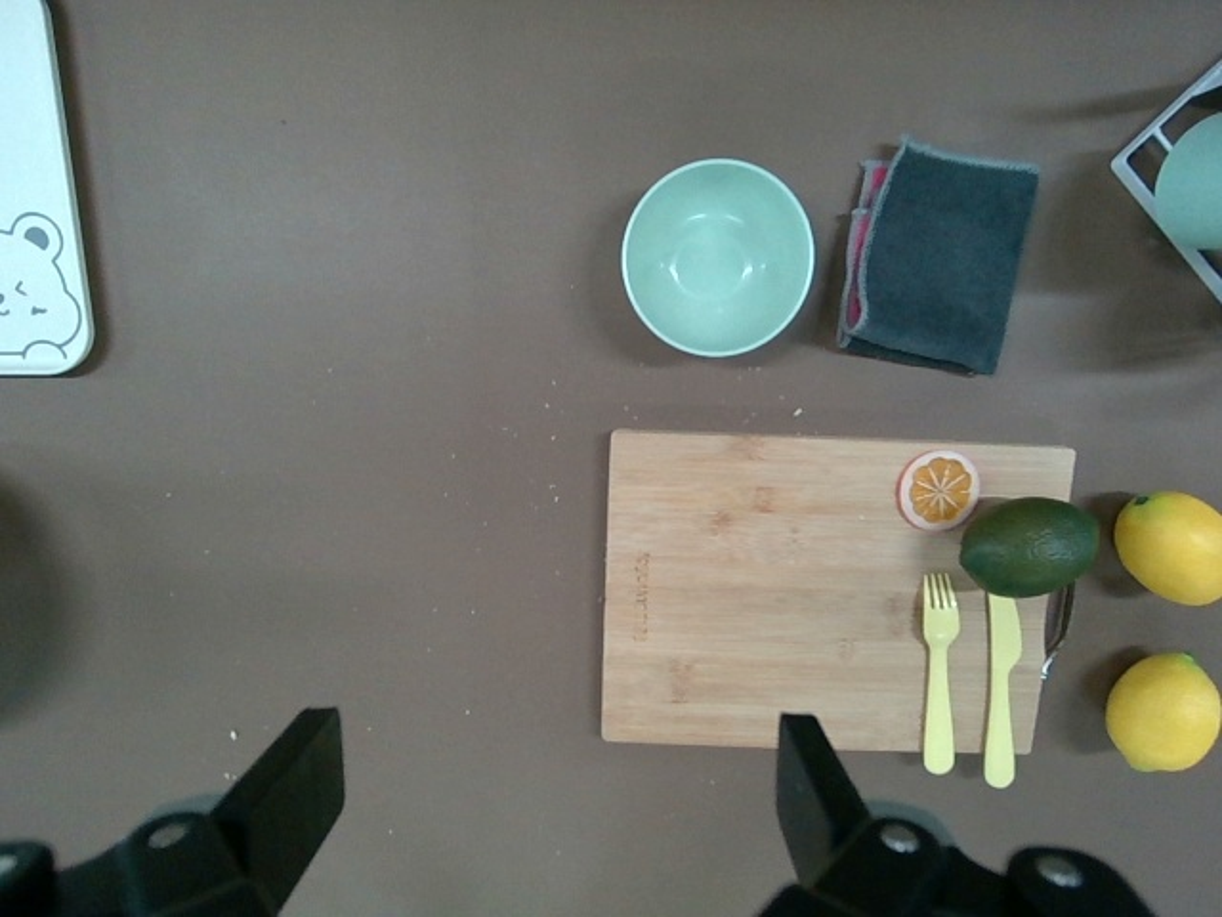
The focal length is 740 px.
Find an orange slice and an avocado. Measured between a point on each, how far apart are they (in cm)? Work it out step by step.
Orange slice: at (940, 482), depth ≈ 51.6 cm
Avocado: at (1024, 545), depth ≈ 46.9 cm
Difference in the image plane ≈ 5.2 cm
Depth difference = 51.6 - 46.9 = 4.7 cm
Distance = √(difference in the image plane² + depth difference²) = √(5.2² + 4.7²) = 7.0 cm
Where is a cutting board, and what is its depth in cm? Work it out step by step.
Position in the image: (766, 562)
Opposite edges: (831, 740), (842, 438)
Apparent span = √((842 - 831)² + (740 - 438)²) = 302 px
Real span ≈ 23.1 cm
Distance = focal length · real span / apparent span = 740 · 23.1 / 302 = 56.6 cm
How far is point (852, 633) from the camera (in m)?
0.543
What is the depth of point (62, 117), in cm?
50.0
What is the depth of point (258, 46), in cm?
49.3
